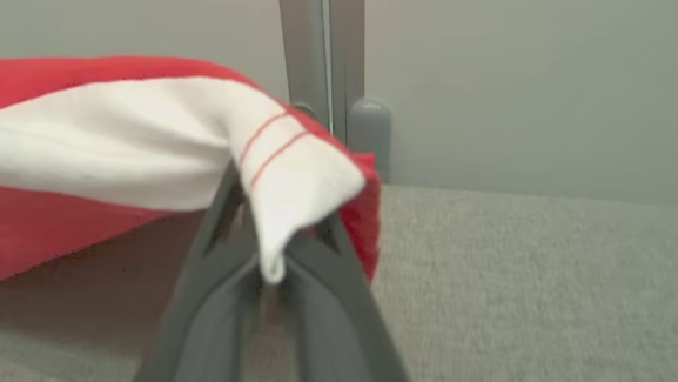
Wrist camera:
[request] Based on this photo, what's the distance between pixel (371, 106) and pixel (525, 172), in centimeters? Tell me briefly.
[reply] About 15.6 centimetres, straight-line.
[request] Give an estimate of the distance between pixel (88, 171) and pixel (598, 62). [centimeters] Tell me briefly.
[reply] About 46.0 centimetres.
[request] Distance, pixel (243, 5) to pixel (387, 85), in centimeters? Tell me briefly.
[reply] Roughly 15.1 centimetres in a straight line.
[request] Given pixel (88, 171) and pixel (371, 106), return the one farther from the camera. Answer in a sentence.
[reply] The more distant is pixel (371, 106).
